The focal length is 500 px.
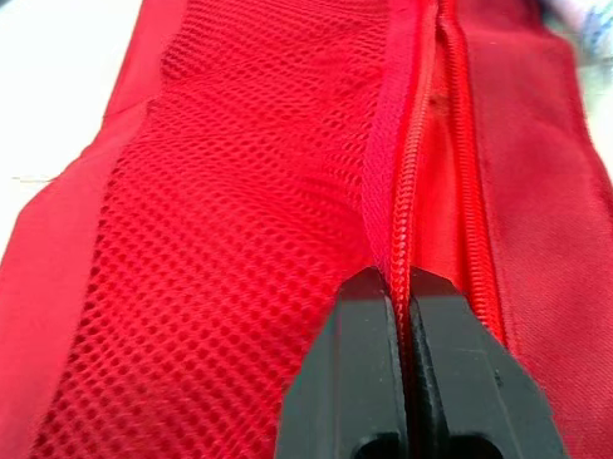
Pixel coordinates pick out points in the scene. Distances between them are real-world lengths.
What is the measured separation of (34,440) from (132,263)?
0.046 meters

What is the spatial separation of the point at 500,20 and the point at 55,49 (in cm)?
22.3

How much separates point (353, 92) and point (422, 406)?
0.096m

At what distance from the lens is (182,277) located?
124 millimetres

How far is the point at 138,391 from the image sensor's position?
0.112 meters

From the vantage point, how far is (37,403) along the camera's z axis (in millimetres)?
120

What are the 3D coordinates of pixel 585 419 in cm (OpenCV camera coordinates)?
(5.3, 3.6, 8.9)

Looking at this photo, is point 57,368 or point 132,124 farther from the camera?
point 132,124

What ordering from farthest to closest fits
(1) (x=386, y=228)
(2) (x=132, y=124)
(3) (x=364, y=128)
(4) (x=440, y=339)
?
1. (2) (x=132, y=124)
2. (3) (x=364, y=128)
3. (1) (x=386, y=228)
4. (4) (x=440, y=339)

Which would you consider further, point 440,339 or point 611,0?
point 611,0

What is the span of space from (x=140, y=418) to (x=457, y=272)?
0.076 m

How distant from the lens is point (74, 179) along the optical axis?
16.0cm

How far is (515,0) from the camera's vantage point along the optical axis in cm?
15.9

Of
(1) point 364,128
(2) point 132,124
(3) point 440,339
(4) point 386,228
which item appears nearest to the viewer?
(3) point 440,339

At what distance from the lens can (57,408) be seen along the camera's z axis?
0.117 m

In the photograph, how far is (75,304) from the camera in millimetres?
133

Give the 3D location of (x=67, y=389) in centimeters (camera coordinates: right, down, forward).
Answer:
(-5.6, 3.8, 11.9)

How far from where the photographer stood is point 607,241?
10.8 cm

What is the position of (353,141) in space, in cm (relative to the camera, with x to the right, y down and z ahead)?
(1.2, -2.2, 12.3)

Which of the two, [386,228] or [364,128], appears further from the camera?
[364,128]

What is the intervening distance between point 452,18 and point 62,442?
0.150 m

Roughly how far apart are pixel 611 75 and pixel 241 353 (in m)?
0.135

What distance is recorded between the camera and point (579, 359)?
9.5cm
